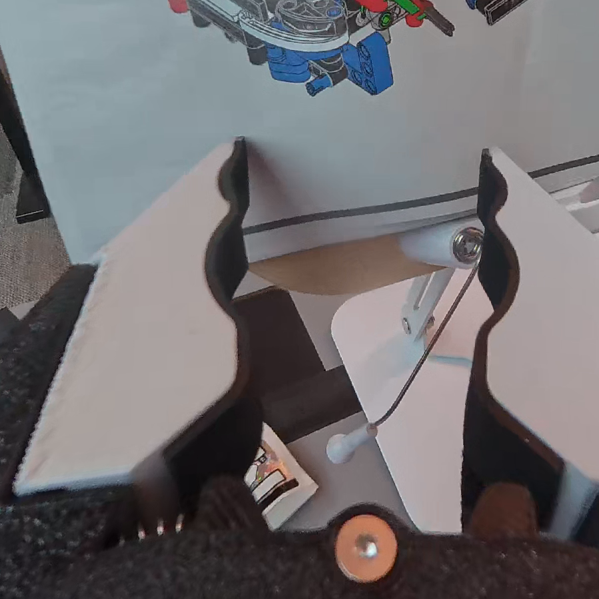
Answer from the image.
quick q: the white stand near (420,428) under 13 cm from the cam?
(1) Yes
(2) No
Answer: (2)
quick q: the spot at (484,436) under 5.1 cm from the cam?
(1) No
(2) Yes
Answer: (1)
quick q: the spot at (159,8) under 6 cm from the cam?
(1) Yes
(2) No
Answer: (2)
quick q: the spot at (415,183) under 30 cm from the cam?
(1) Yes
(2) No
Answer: (1)
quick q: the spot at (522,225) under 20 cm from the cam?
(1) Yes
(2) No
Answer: (1)
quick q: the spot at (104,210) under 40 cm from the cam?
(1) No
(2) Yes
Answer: (2)
